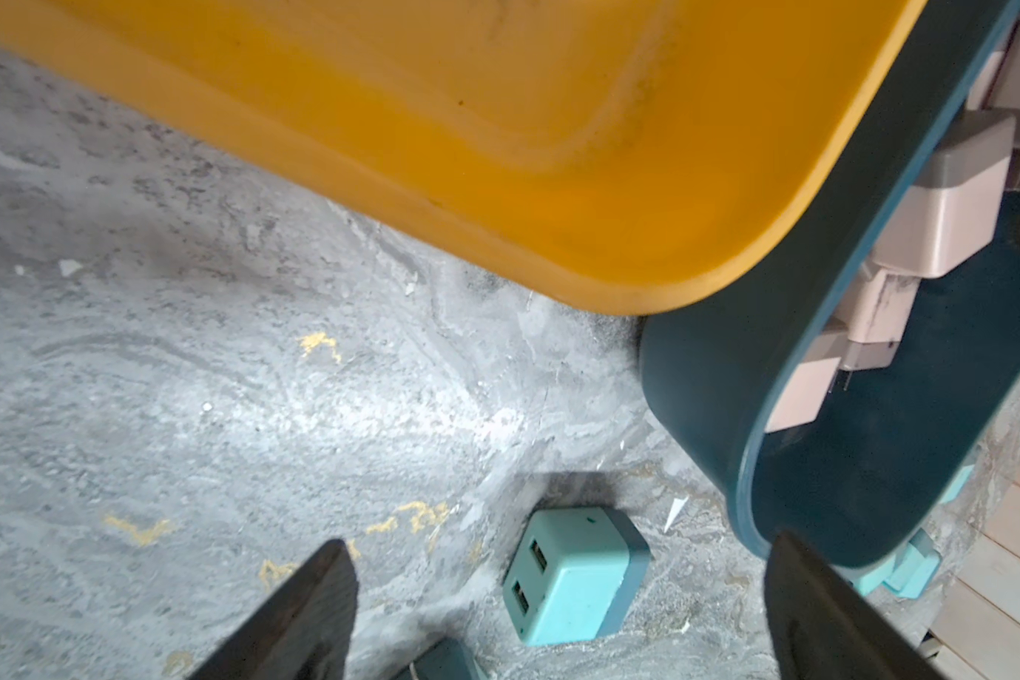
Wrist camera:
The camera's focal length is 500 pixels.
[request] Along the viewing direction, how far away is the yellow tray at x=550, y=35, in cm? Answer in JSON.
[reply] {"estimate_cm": 13.5}
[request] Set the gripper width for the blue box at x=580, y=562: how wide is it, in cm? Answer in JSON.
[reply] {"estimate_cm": 5.4}
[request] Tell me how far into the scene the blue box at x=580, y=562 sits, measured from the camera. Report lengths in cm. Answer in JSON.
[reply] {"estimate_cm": 18.0}
